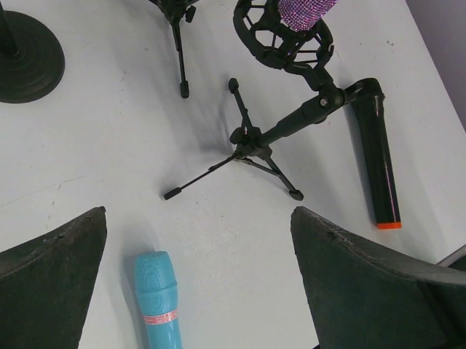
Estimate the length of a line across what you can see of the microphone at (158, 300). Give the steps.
Physical size ~ 4.1 cm
Opposite edges: (138, 303), (178, 299)
Size in pixels = sqrt((178 - 138)**2 + (303 - 299)**2) = 40 px
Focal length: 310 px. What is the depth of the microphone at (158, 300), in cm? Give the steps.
Depth = focal length * physical size / size in pixels = 310 * 4.1 / 40 = 31.8 cm
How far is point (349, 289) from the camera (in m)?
0.090
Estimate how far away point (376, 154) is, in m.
0.488
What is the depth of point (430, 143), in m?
0.577
